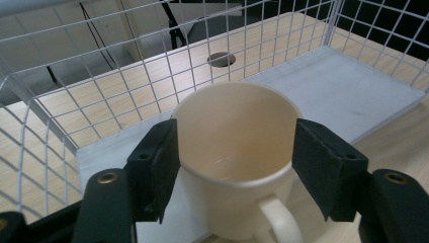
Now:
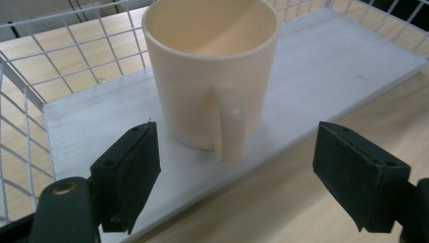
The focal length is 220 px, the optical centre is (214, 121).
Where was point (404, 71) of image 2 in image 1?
[402, 105]
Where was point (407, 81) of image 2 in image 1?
[407, 113]
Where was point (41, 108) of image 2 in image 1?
[75, 153]
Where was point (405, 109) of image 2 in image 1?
[406, 142]
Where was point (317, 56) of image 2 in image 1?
[316, 94]
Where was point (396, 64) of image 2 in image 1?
[393, 98]
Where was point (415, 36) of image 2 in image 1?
[411, 70]
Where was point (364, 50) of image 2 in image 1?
[362, 85]
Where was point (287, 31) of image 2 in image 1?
[288, 71]
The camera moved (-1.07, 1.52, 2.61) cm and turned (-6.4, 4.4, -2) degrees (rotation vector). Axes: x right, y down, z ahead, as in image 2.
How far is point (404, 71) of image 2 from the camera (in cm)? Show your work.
In image 1: (402, 105)
Lens distortion: small
Without the rotation = (402, 105) rotated by (6.4, -4.4, 2) degrees = (377, 88)
Shift in x = 377 - 404 = -27 px
Pixels from centre = 377 - 214 = 163 px
Depth = (focal length * move right - pixels from centre * move ahead) / shift = (220 * (-1.07) - 163 * 2.61) / (-27) = (-235.4 - 425.43) / (-27) = -660.83 / (-27) = 24.5 cm
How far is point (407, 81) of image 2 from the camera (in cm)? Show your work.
In image 1: (407, 113)
Lens distortion: small
Without the rotation = (407, 113) rotated by (6.4, -4.4, 2) degrees = (381, 96)
Shift in x = 381 - 407 = -26 px
Pixels from centre = 381 - 214 = 167 px
Depth = (focal length * move right - pixels from centre * move ahead) / shift = (220 * (-1.07) - 167 * 2.61) / (-26) = (-235.4 - 435.87) / (-26) = -671.27 / (-26) = 25.8 cm
